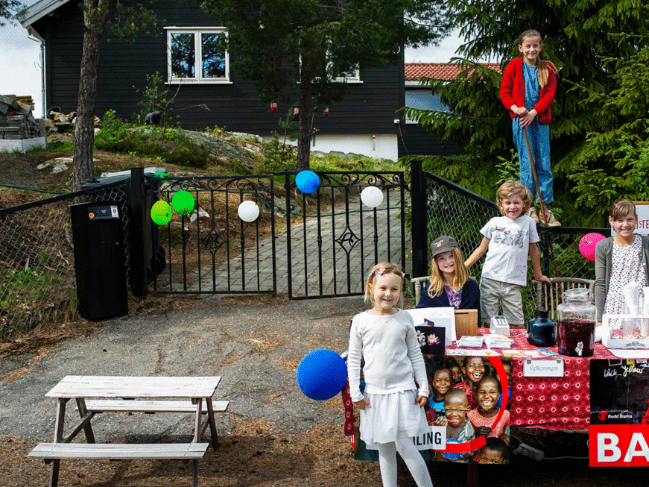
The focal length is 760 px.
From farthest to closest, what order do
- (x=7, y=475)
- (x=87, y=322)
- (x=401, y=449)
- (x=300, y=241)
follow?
1. (x=300, y=241)
2. (x=87, y=322)
3. (x=7, y=475)
4. (x=401, y=449)

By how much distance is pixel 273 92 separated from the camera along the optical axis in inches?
575

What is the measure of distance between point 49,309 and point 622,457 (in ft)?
18.6

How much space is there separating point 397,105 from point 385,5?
28.3ft

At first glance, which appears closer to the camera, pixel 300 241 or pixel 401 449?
pixel 401 449

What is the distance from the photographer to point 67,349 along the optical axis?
6.83 metres

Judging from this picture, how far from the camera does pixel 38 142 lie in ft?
51.5

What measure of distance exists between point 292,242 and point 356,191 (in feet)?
17.2

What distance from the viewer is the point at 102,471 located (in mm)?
4386

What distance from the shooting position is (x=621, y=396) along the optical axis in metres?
3.82

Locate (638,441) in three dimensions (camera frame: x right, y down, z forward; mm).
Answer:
(1587, 1003, 3814)

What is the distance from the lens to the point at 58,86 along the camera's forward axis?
2007 cm

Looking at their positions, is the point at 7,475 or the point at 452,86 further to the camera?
the point at 452,86

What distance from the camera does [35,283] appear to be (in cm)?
772

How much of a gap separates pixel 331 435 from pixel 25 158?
11.5 meters

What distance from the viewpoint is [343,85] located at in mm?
14824

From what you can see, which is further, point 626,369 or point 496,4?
point 496,4

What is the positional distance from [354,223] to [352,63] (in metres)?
2.91

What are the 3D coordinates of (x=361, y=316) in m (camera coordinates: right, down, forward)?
(0.18, 0.36, 3.73)

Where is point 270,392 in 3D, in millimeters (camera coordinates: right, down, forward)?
(-397, 1103, 5616)

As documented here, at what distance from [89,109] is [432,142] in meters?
15.2

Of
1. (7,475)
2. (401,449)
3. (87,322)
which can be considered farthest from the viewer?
(87,322)

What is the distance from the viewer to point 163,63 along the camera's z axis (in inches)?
788
